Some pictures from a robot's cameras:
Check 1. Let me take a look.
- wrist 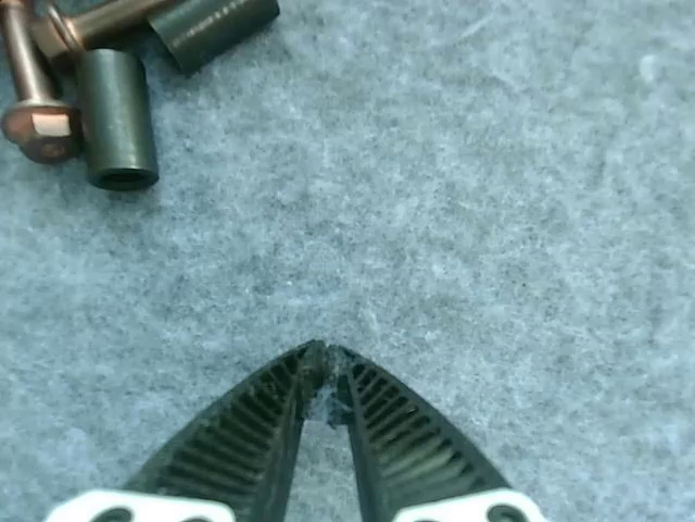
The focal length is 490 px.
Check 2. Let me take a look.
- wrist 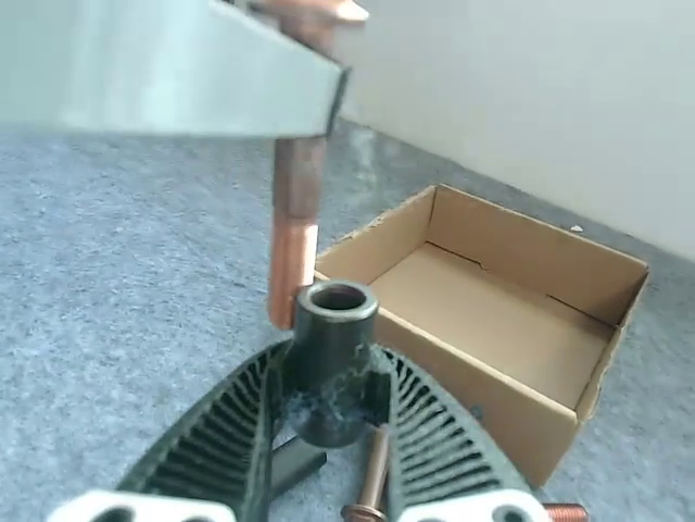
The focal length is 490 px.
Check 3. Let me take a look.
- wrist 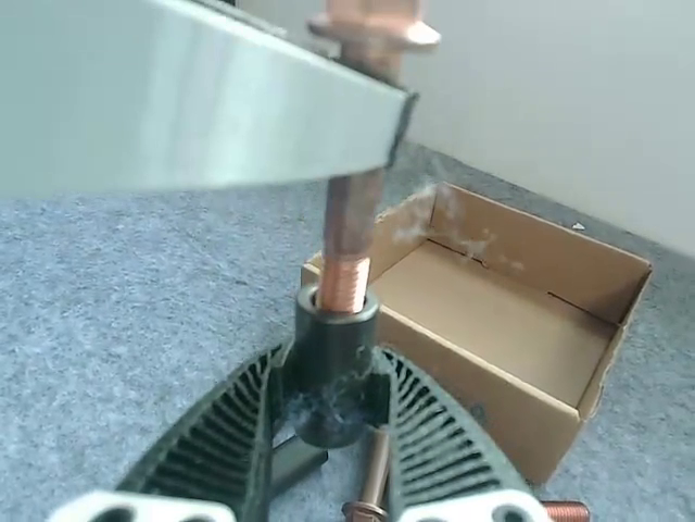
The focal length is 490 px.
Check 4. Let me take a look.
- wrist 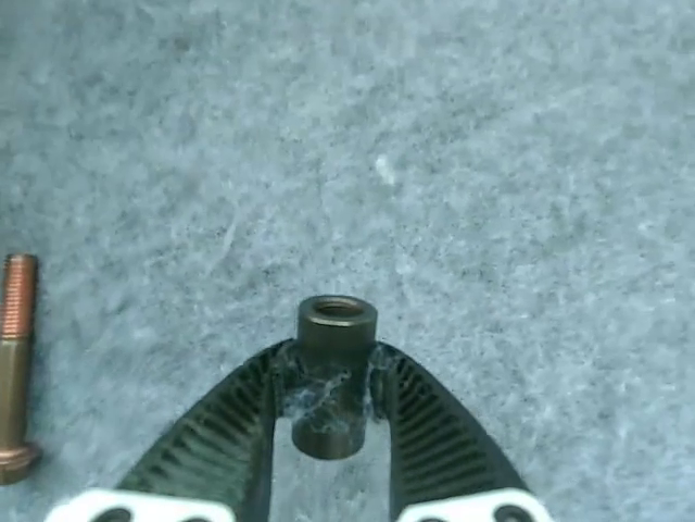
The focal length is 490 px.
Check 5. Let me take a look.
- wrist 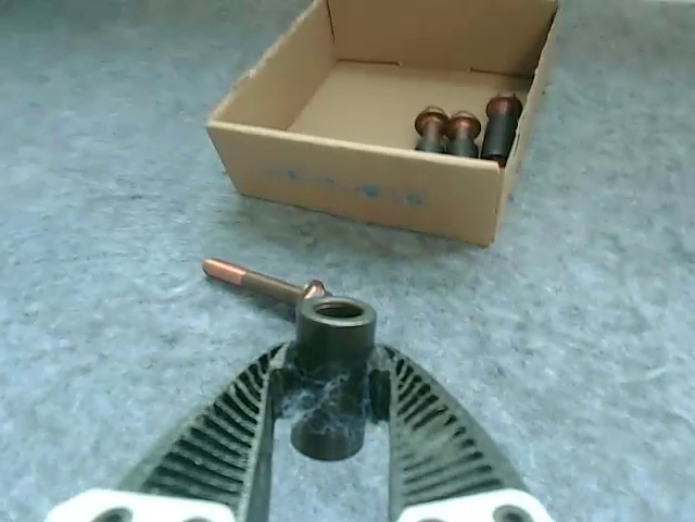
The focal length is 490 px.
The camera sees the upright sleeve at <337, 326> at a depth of 10.5 centimetres.
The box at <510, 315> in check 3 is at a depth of 32.6 centimetres.
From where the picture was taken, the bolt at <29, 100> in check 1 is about 13.0 centimetres away.
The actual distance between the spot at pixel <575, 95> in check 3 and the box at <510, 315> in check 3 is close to 22.6 centimetres.
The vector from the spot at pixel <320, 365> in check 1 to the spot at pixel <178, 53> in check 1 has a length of 9.6 centimetres.
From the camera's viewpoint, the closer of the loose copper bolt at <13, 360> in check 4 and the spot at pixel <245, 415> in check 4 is the spot at pixel <245, 415> in check 4.
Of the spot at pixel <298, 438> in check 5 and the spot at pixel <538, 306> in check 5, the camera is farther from the spot at pixel <538, 306> in check 5.
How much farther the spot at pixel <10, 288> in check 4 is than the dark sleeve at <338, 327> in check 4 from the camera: 5.9 centimetres.
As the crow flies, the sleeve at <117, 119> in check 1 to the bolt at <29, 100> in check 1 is 2.3 centimetres.
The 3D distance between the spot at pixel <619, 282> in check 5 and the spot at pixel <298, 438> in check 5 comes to 17.2 centimetres.
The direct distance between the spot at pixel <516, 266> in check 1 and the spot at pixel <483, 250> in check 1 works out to 1.0 centimetres.
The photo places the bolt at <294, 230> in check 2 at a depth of 10.8 centimetres.
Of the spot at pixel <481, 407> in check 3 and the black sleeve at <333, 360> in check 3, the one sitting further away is the spot at pixel <481, 407> in check 3.
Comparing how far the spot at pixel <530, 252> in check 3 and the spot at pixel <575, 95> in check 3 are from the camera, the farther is the spot at pixel <575, 95> in check 3.
